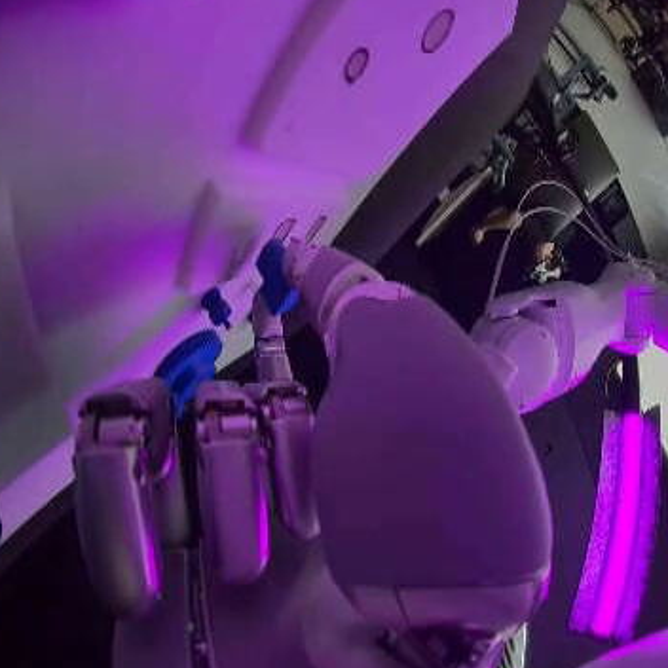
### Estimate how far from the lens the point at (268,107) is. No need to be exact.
Approx. 0.07 meters

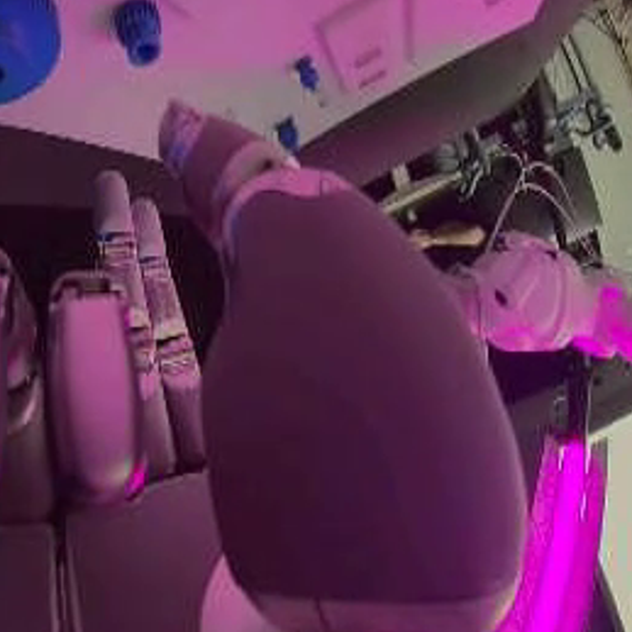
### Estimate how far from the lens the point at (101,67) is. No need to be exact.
Approx. 0.13 meters

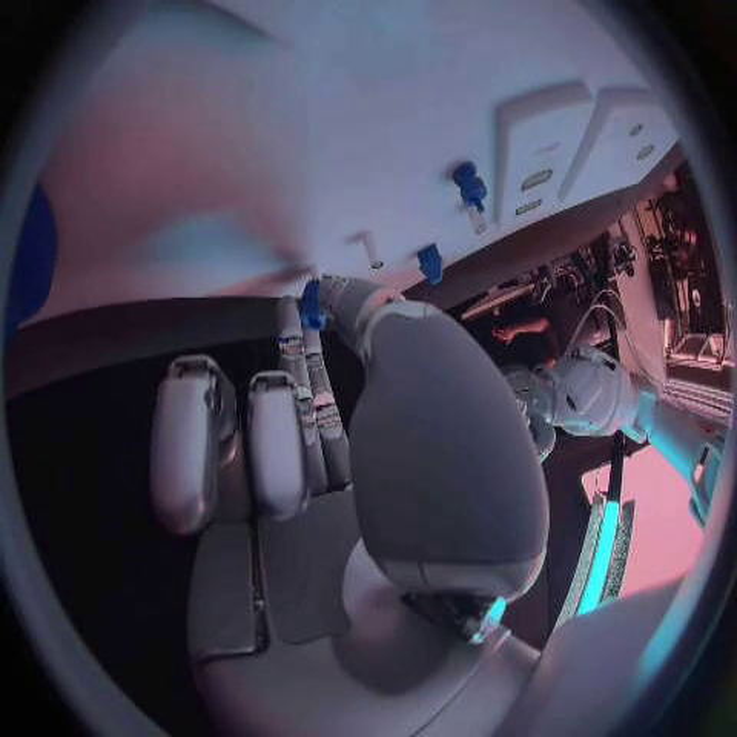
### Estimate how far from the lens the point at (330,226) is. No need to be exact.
Approx. 0.10 meters

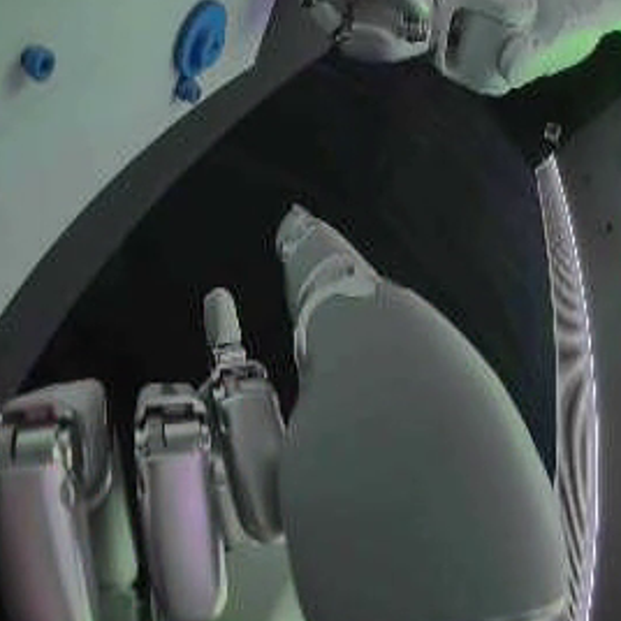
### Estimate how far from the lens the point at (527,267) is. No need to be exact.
Approx. 1.45 meters

